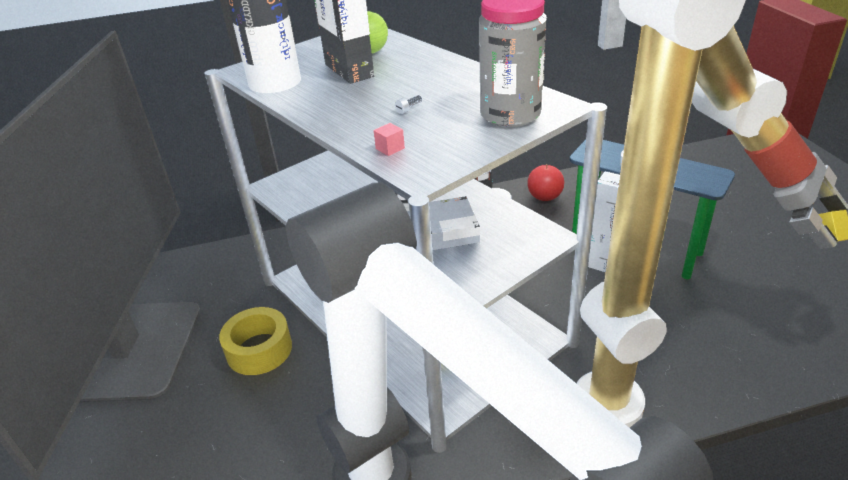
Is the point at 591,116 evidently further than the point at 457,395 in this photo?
No

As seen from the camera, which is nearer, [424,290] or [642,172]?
[424,290]

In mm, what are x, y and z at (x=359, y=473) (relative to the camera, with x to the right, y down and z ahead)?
(-83, 299, 827)

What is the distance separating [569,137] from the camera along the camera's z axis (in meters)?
3.005

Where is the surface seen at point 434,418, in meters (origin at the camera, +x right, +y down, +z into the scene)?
(0.014, 0.242, 0.874)

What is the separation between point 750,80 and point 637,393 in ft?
1.490

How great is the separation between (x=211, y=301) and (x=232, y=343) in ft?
0.617

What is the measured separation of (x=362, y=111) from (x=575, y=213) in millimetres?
554

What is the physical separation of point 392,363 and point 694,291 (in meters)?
0.553

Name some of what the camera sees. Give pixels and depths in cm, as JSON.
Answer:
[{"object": "box", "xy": [453, 223], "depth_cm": 93.6}]

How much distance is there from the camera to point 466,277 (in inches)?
34.90

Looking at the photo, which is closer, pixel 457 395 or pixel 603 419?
pixel 603 419

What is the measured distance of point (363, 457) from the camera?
0.777 meters

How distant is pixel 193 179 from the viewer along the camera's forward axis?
2.924 meters

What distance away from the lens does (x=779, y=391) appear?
0.967 m

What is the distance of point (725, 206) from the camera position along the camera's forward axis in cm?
134.4

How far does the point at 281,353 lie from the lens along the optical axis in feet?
3.501

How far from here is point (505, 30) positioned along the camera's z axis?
2.320 ft
